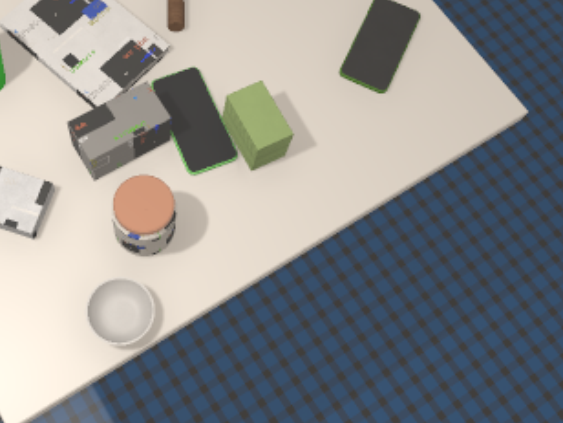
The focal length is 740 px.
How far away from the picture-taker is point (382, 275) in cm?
196.1

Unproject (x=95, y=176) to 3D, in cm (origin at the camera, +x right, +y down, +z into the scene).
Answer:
(-25.0, -4.7, 97.5)

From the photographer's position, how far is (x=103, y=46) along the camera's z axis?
104.0 cm

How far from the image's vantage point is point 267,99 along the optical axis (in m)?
0.988

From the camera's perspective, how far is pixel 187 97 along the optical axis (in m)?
1.041

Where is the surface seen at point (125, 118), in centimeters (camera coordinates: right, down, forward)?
(-20.4, -12.2, 94.7)

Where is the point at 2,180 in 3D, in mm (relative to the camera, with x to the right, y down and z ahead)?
(-367, -41, 936)

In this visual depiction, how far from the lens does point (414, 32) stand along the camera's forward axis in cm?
113.7

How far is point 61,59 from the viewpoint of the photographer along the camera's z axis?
3.354ft

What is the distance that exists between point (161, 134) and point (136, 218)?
0.521 ft

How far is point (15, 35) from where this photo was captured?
1.024m

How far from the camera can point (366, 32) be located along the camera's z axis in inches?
44.21

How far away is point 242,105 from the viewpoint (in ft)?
3.212
